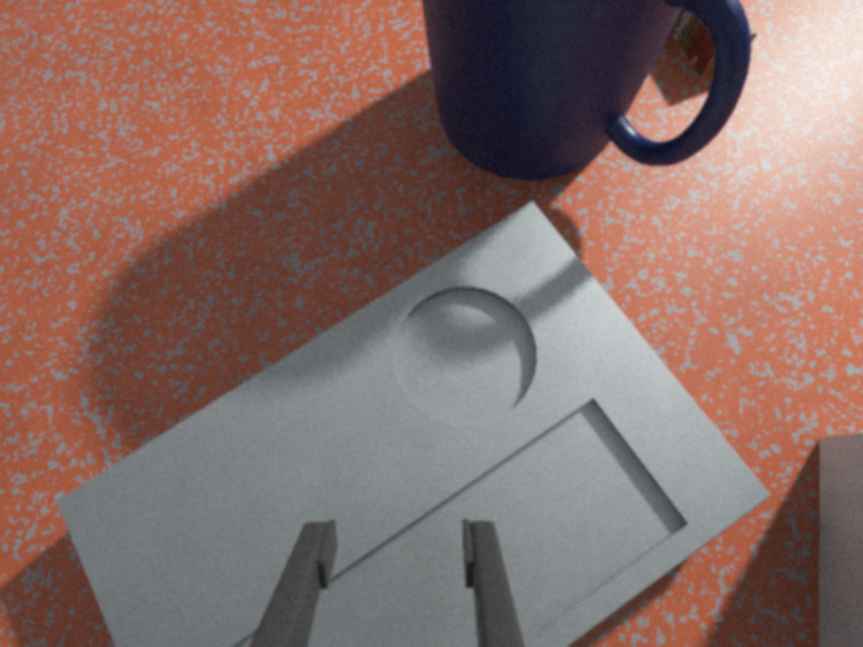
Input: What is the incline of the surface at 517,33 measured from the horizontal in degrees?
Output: 90°
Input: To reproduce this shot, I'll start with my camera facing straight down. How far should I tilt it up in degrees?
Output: 16°
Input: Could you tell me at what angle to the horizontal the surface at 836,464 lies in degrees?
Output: 90°
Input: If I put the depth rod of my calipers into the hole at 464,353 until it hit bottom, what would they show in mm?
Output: 5 mm
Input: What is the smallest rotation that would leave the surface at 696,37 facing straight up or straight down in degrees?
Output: 90°
